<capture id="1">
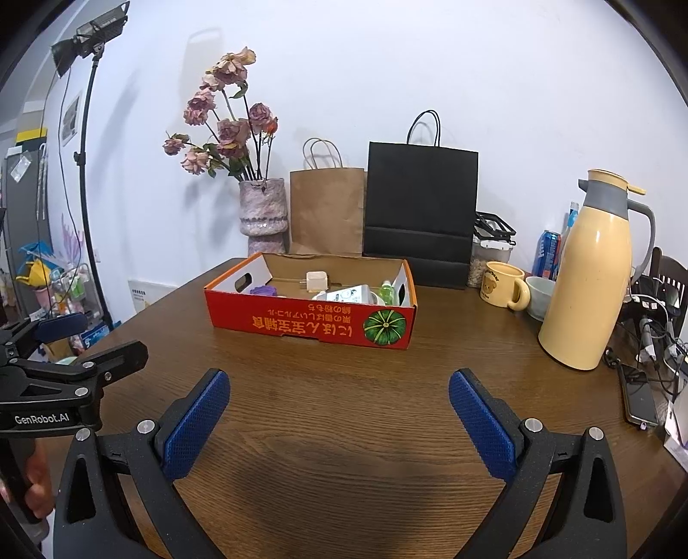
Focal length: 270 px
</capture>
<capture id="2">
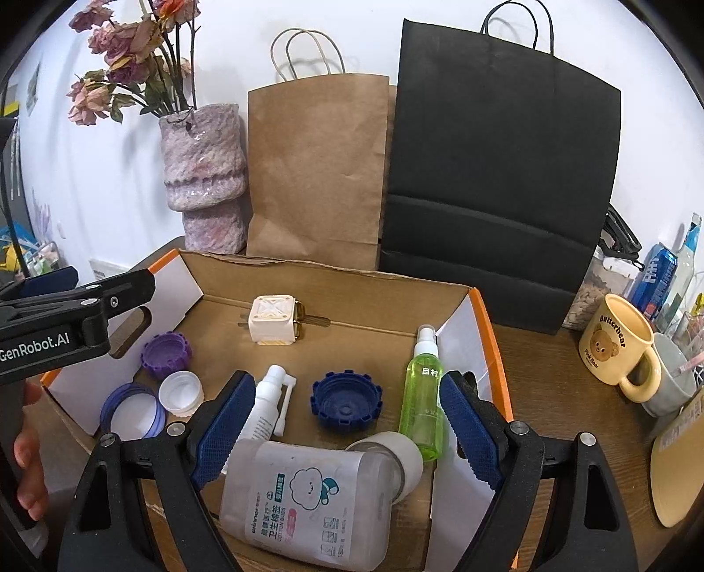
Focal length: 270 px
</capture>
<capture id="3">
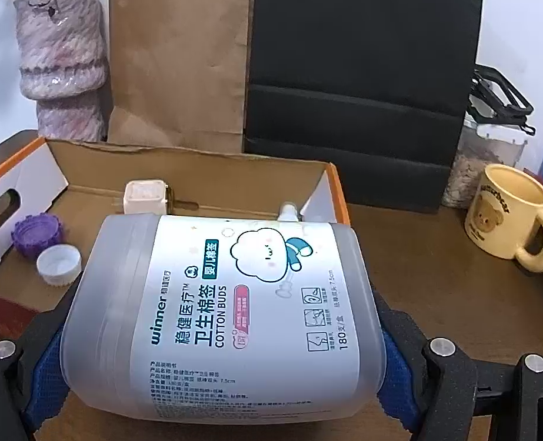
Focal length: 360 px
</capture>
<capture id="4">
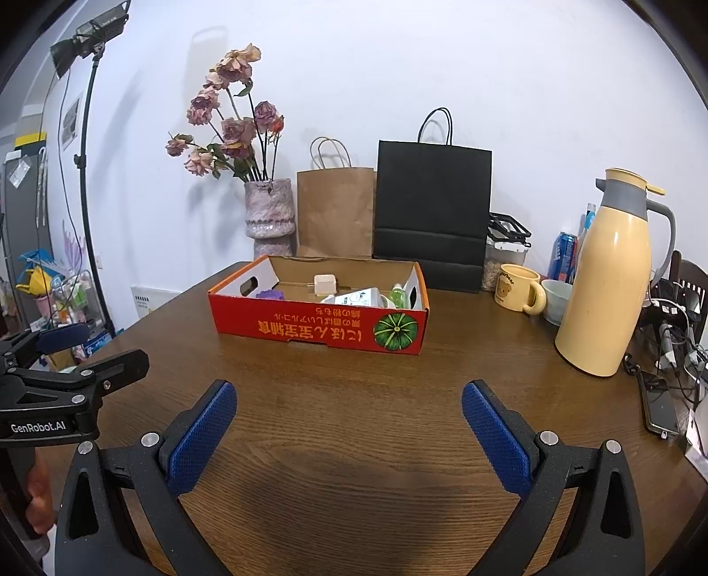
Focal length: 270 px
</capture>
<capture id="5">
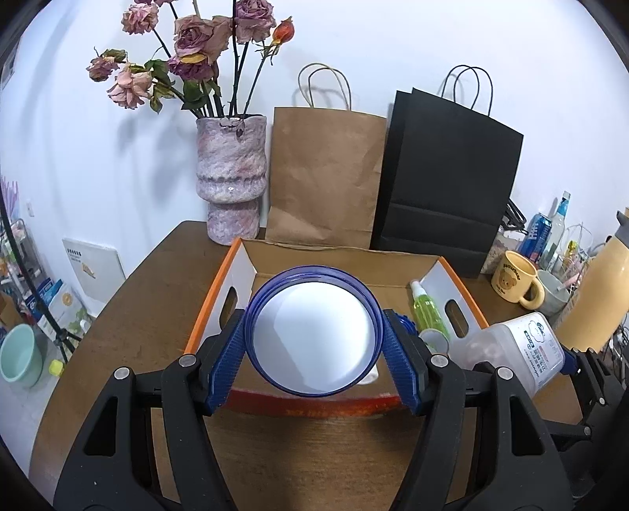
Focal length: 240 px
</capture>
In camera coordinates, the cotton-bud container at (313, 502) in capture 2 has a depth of nine centimetres.
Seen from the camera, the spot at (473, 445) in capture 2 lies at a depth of seven centimetres.
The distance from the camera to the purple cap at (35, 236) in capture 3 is twenty-eight centimetres.
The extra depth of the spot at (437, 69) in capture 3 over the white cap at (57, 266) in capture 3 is seven centimetres.
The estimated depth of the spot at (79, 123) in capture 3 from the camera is forty-four centimetres.
